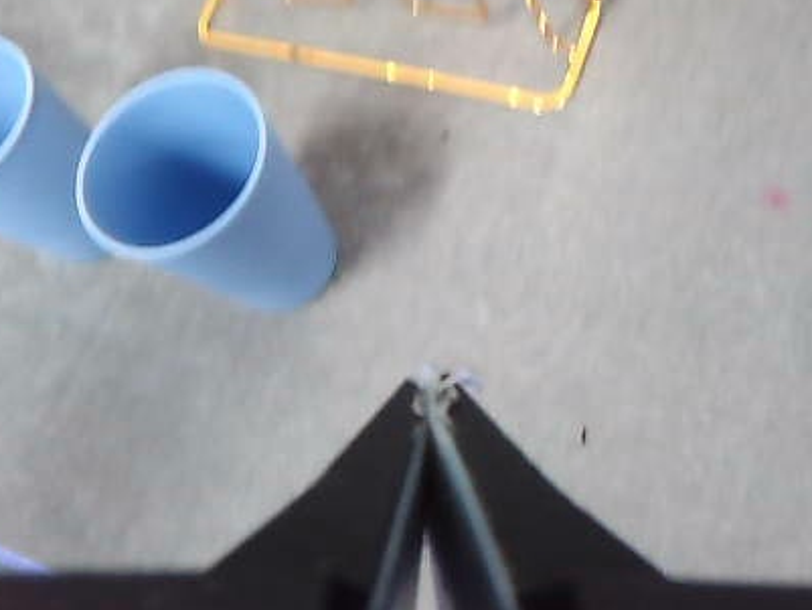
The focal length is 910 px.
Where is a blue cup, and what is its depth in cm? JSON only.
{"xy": [191, 191], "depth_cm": 42.7}
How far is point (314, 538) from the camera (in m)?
0.085
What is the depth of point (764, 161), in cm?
40.7
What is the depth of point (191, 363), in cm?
44.4
